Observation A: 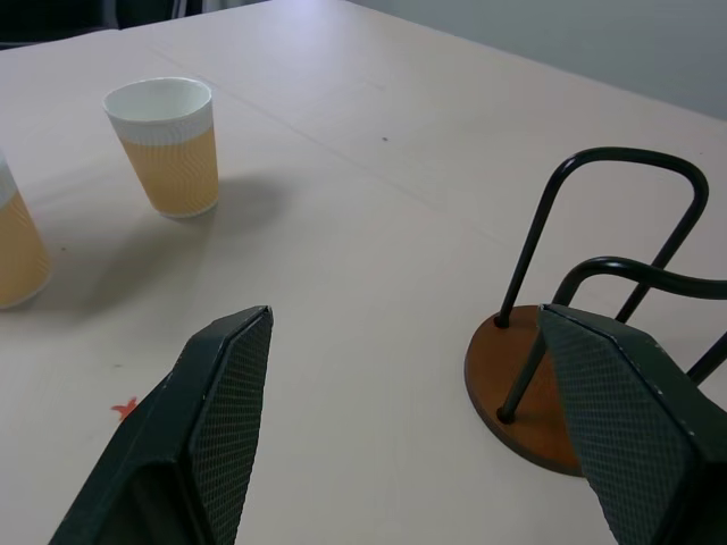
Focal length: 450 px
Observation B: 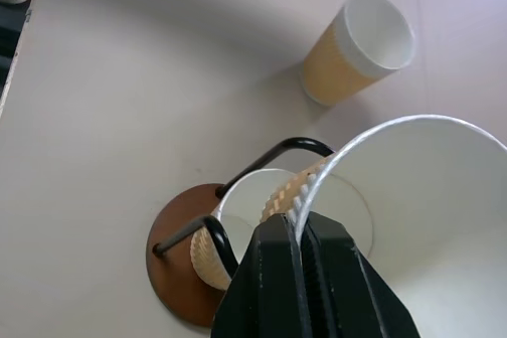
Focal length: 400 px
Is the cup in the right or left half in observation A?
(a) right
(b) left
(b)

